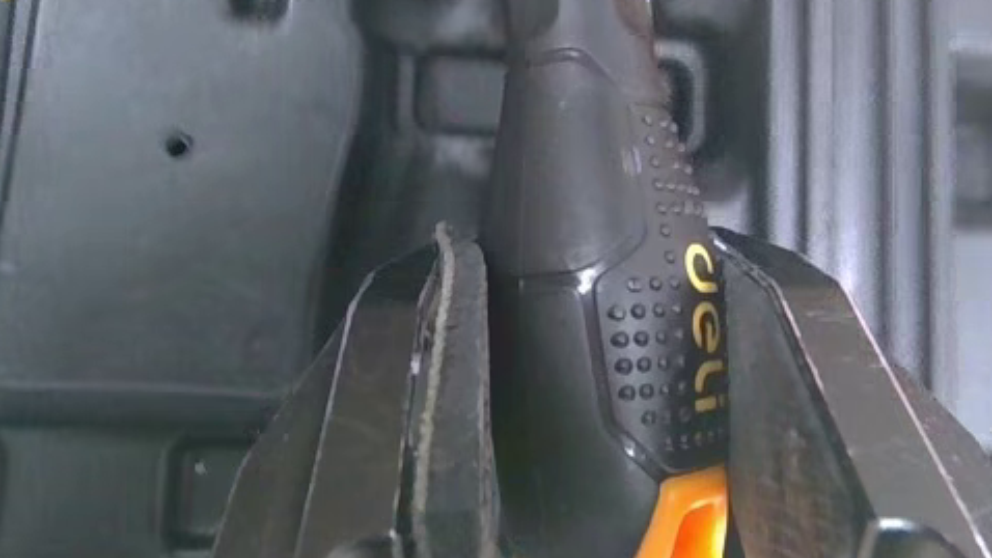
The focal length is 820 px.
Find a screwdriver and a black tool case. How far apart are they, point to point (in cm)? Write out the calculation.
Screwdriver: at (604, 297), depth ≈ 7.8 cm
Black tool case: at (181, 7), depth ≈ 11.0 cm
Gap in the image plane ≈ 6.3 cm
Depth gap = 11.0 − 7.8 = 3.2 cm
Distance = √(gap in the image plane² + depth gap²) = √(6.3² + 3.2²) = 7.1 cm
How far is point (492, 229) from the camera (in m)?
0.085
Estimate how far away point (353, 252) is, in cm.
11.4
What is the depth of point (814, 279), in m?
0.076
